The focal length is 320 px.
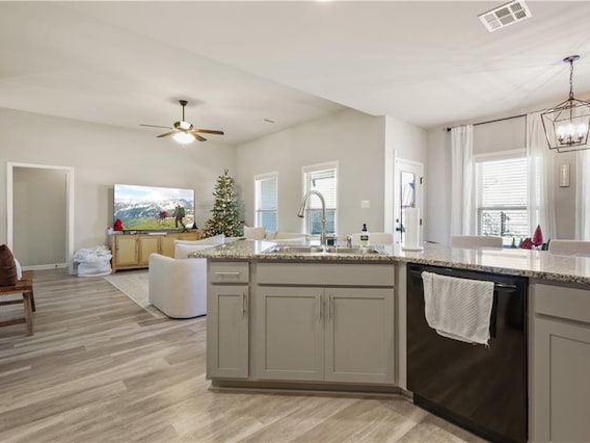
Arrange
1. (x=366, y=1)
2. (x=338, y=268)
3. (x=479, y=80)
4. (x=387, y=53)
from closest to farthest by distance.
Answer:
(x=338, y=268)
(x=366, y=1)
(x=387, y=53)
(x=479, y=80)

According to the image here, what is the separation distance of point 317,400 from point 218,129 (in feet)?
20.2

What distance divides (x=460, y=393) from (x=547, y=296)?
681mm

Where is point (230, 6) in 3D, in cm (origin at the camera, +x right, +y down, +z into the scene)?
(-49, -163, 246)

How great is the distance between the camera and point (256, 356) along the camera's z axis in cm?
205

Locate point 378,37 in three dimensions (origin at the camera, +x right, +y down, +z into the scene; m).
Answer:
(0.75, -1.63, 2.85)

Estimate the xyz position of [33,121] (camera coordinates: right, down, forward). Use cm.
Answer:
(-488, -188, 616)

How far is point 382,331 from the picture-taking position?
1.93m

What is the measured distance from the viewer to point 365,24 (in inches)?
105

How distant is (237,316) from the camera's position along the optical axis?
2.05 m

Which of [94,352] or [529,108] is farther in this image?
[529,108]

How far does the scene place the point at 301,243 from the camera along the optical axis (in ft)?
9.19

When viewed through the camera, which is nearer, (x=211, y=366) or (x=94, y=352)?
(x=211, y=366)

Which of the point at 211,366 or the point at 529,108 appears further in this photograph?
the point at 529,108

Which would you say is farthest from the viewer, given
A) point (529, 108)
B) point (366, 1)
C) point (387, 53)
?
point (529, 108)

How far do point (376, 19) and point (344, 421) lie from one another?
2.88 meters

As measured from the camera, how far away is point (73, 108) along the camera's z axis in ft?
19.2

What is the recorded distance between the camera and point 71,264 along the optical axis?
633cm

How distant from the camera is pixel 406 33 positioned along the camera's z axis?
2.78 meters

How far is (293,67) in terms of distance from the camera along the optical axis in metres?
3.44

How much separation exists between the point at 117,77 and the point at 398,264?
14.6 feet

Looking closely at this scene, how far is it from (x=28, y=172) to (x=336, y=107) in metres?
6.57

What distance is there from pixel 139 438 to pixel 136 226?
599 cm
